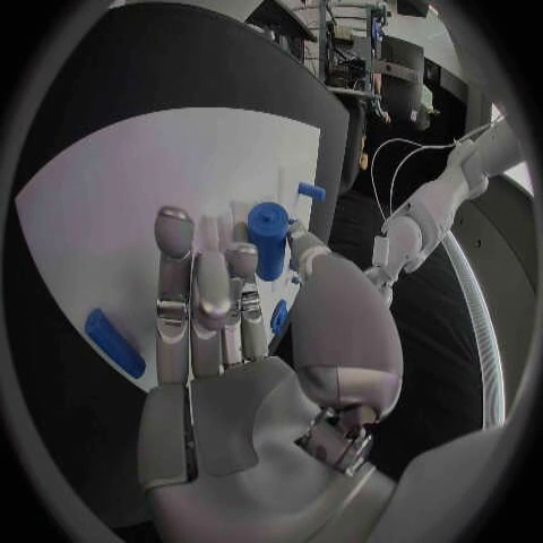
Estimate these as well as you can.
Which of the two, the spot at 328,157 or the spot at 201,165, is further from the camera?
Answer: the spot at 328,157
Can you tell me whether the spot at 171,167 or the spot at 257,157 is closer to the camera?
Answer: the spot at 171,167
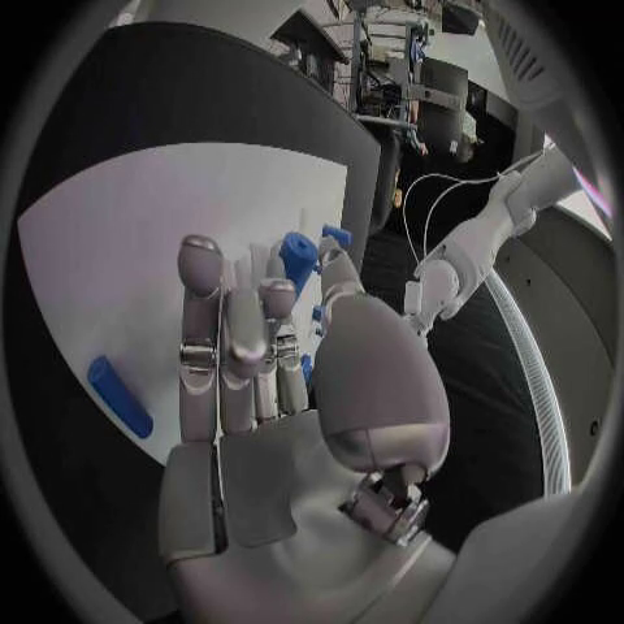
Which of the two, the spot at 395,277 or the spot at 289,195, is further from the camera?
Answer: the spot at 395,277
Can you tell me whether the spot at 450,290 or the spot at 165,393 is closer to the camera?
Answer: the spot at 165,393
